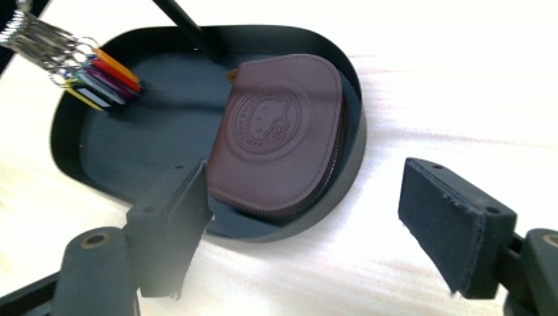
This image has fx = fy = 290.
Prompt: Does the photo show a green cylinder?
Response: no

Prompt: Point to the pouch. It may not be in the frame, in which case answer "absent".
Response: (283, 132)

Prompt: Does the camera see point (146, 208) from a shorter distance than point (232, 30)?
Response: yes

